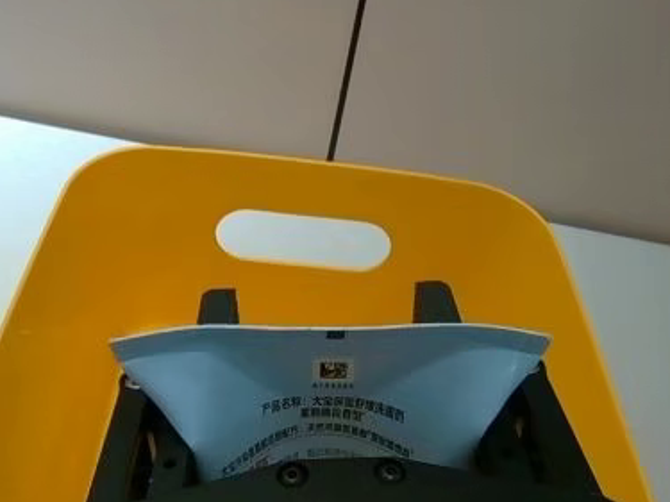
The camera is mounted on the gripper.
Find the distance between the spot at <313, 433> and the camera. Maybe 13.6 cm.
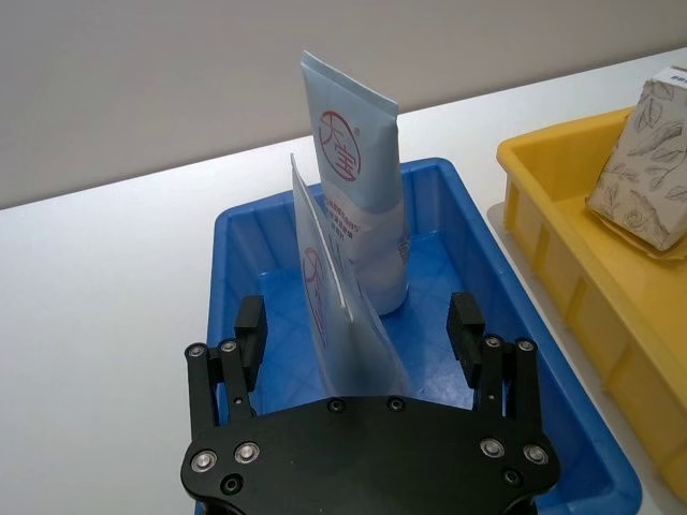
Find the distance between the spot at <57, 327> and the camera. Maybe 34.7 cm.
